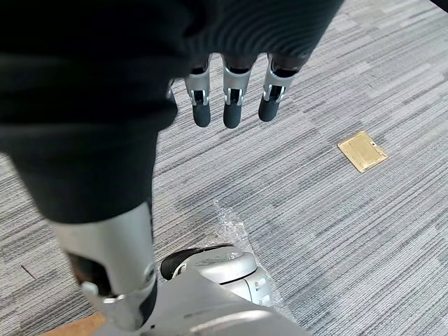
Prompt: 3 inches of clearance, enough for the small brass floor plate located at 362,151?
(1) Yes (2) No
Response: 2

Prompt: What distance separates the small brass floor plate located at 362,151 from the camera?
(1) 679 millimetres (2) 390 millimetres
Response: 1

